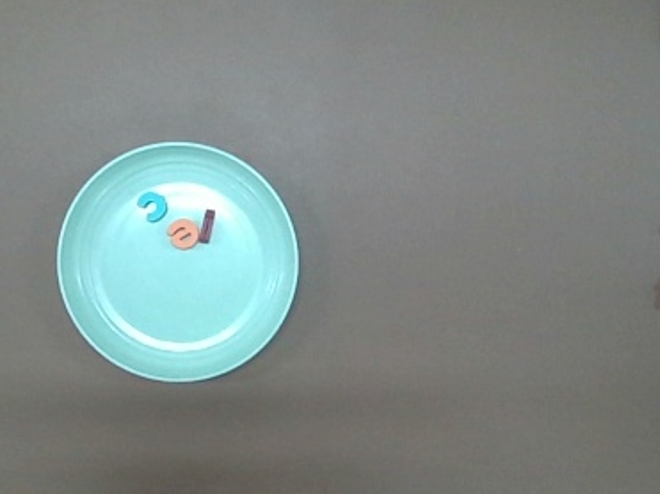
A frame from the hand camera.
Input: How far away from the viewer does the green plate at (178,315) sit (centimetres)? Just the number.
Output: 58.6
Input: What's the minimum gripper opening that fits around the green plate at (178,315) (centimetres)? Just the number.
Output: 19.8
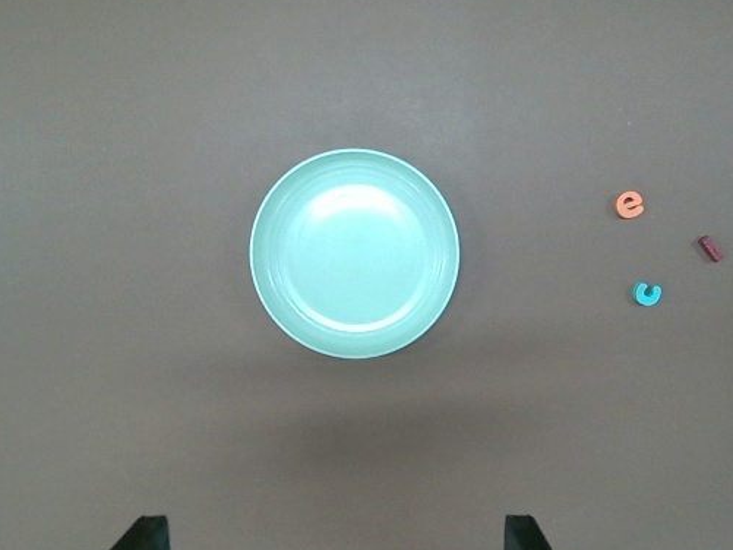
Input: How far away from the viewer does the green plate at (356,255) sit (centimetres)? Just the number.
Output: 55.2
